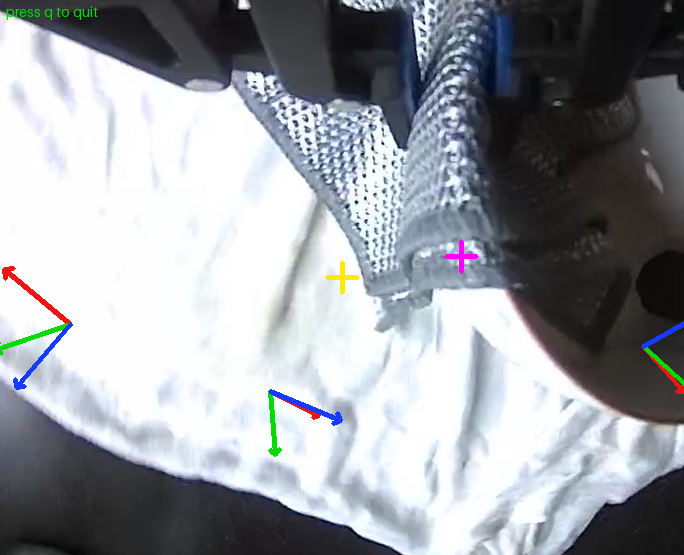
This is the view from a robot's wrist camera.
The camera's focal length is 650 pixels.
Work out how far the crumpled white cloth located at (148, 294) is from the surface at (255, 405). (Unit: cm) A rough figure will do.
Roughly 6 centimeters in a straight line.
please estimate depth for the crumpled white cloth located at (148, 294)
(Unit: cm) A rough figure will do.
22 centimeters.
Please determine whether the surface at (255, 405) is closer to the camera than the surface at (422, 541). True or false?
true
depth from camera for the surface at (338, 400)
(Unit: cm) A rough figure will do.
About 25 centimeters from the camera.
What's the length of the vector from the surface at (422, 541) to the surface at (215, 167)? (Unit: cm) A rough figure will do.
Estimated: 21 centimeters.
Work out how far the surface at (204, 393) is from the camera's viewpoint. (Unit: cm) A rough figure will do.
Estimated at 25 centimeters.
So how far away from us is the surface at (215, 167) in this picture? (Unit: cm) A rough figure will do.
Its depth is about 20 centimeters.
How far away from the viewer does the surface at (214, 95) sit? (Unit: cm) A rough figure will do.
About 18 centimeters.
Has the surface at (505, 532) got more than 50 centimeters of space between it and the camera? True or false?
false
